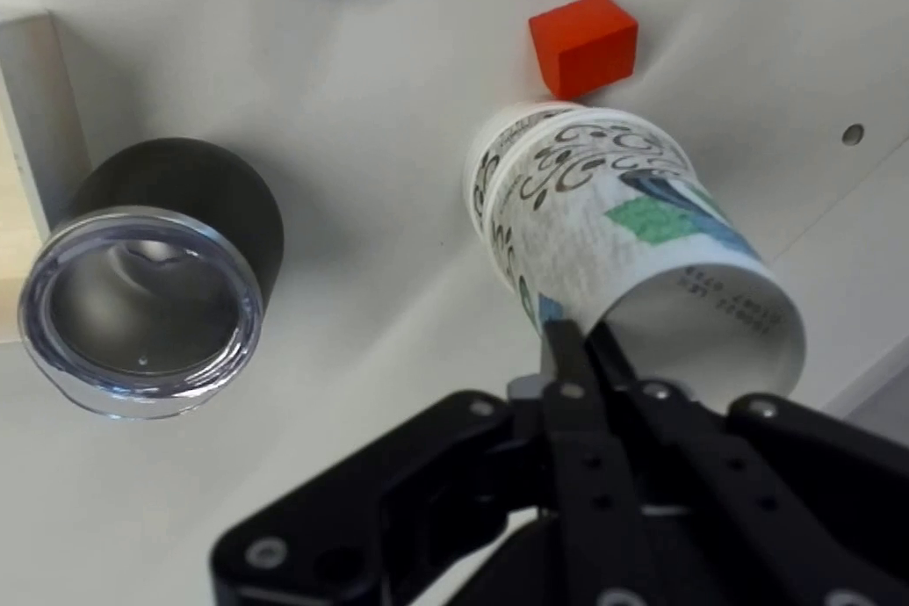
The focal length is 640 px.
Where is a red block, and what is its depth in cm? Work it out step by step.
Position in the image: (587, 33)
Edge pixels: (538, 62), (637, 27)
Span in pixels = √((637 − 538)² + (62 − 27)²) = 105 px
Actual span ≈ 4.9 cm
Depth = focal length × actual span ÷ span in pixels = 640 × 4.9 ÷ 105 = 29.9 cm
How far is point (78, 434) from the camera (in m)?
0.384
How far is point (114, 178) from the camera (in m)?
0.252
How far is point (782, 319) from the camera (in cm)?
17.7
